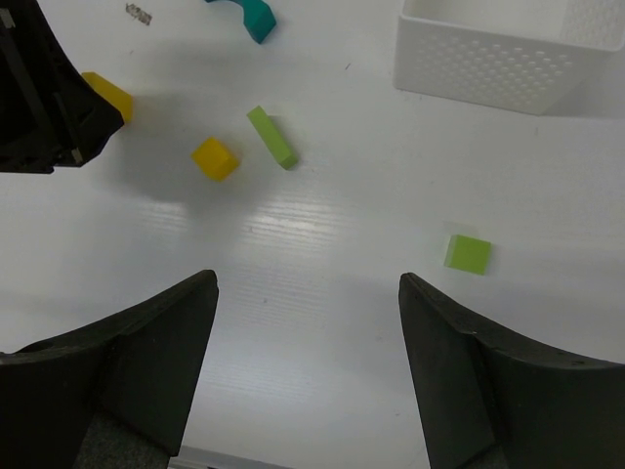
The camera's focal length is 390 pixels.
If something is placed just left of the yellow cube at pixel (213, 159) in the picture, is it on the side of the yellow cube at pixel (213, 159) that faces the small lime-green square block at pixel (468, 254)?
no
If you stood in front of the camera, facing it, which way, right or left, would you turn your head to look straight at the small lime-green square block at pixel (468, 254)?
left
If y grows downward from the top of the photo, does the lime-green post at pixel (271, 137) have a smaller y than the small lime-green square block at pixel (468, 254)?
yes
